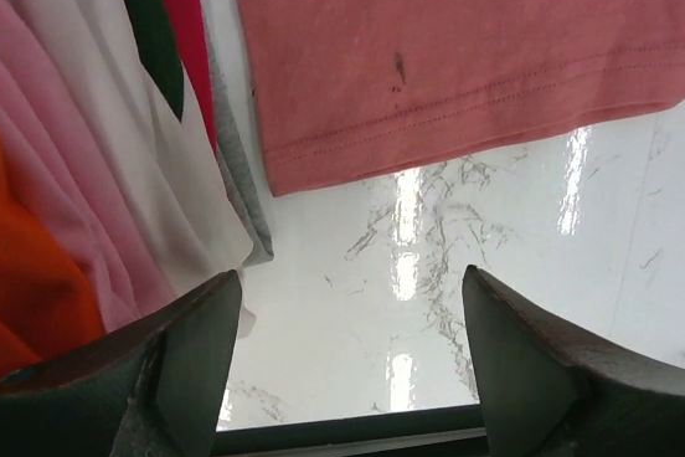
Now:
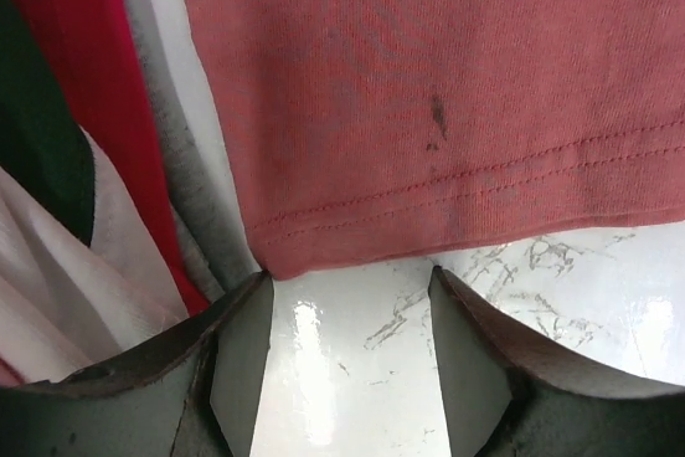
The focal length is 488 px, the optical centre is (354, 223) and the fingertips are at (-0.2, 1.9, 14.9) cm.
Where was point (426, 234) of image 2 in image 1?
[391, 155]
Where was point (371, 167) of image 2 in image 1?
[355, 104]
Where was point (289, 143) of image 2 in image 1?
[299, 86]
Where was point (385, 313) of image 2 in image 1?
[361, 226]
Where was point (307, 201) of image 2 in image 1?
[309, 131]
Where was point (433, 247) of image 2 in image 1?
[396, 166]
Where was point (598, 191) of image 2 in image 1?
[501, 119]
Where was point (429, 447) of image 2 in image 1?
[394, 355]
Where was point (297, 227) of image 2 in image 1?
[301, 152]
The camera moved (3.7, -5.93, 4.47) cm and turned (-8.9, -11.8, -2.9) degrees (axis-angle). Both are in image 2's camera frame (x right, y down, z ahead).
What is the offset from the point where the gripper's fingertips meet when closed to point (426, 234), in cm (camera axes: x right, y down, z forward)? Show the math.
Match in image 1: (391, 155)
Lens distortion: small
With the camera's turn undone = (391, 155) rotated by (8.9, 11.8, 2.9) degrees = (504, 76)
Shift in y = 76 - 234 = -158 px
Pixels from centre = 76 - 223 = -147 px
Depth = (focal length × move down - pixels from centre × move ahead) / shift = (488 × (-5.93) - (-147) × 4.47) / (-158) = (-2893.84 - (-657.09)) / (-158) = -2236.75 / (-158) = 14.2 cm
Right of the camera = (x - centre x) × depth / focal length = (426 - 354) × 14.2 / 488 = 2.1 cm
Down from the camera = (y - centre y) × depth / focal length = (234 - 223) × 14.2 / 488 = 0.3 cm
Offset = (right, down, depth) - fingertips = (2.1, 0.3, 14.2) - (-0.2, 1.9, 14.9) = (2.3, -1.6, -0.7) cm
Is that point where the fingertips would close? maybe
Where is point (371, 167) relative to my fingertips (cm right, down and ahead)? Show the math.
Match in image 1: (355, 104)
Lens distortion: small
With the camera's turn undone = (355, 104) rotated by (8.9, 11.8, 2.9) degrees = (469, 18)
Shift in y = 18 - 167 = -149 px
Pixels from centre = 18 - 223 = -205 px
Depth = (focal length × move down - pixels from centre × move ahead) / shift = (488 × (-5.93) - (-205) × 4.47) / (-149) = (-2893.84 - (-916.35)) / (-149) = -1977.49 / (-149) = 13.3 cm
Right of the camera = (x - centre x) × depth / focal length = (371 - 354) × 13.3 / 488 = 0.5 cm
Down from the camera = (y - centre y) × depth / focal length = (167 - 223) × 13.3 / 488 = -1.5 cm
Offset = (right, down, depth) - fingertips = (0.5, -1.5, 13.3) - (-0.2, 1.9, 14.9) = (0.7, -3.4, -1.6) cm
Is that point where the fingertips would close? no
